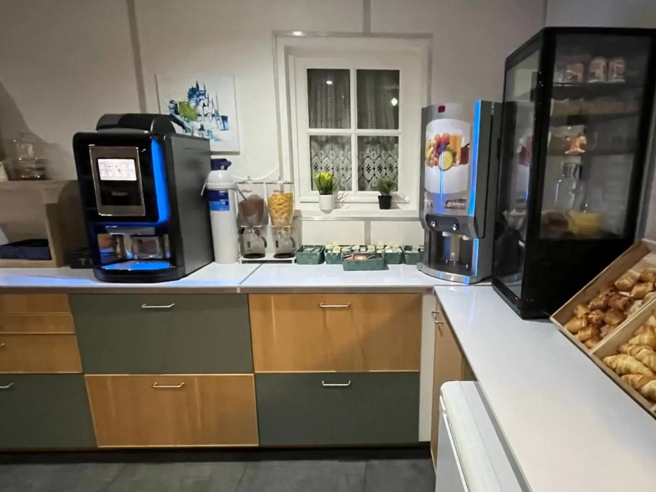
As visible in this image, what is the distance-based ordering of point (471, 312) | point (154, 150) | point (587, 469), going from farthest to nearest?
1. point (154, 150)
2. point (471, 312)
3. point (587, 469)

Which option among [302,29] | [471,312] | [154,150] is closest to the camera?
[471,312]

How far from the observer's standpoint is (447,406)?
107 cm

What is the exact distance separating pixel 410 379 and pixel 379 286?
0.48m

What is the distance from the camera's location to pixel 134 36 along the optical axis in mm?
2480

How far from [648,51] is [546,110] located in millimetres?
387

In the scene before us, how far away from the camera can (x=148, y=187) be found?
2035 millimetres

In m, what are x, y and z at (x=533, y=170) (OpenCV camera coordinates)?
(0.69, -0.25, 1.40)

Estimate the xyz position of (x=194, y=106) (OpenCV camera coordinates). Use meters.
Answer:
(-0.67, -0.72, 2.50)

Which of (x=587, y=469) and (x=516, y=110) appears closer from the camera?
(x=587, y=469)

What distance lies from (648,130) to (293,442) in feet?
6.44

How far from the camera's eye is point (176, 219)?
207 centimetres

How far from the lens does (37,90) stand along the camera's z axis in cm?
257

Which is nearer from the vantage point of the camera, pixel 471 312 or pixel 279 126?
pixel 471 312

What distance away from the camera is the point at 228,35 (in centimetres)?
243

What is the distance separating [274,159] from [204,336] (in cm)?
105

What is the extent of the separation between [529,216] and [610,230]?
341mm

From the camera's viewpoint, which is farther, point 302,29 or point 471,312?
point 302,29

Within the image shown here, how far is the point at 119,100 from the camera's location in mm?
2538

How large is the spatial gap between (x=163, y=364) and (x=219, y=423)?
378 mm

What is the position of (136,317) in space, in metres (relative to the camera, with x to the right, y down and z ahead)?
(-0.82, 0.33, 2.05)

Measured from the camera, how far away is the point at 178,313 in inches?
80.1

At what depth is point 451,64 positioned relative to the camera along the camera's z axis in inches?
92.0
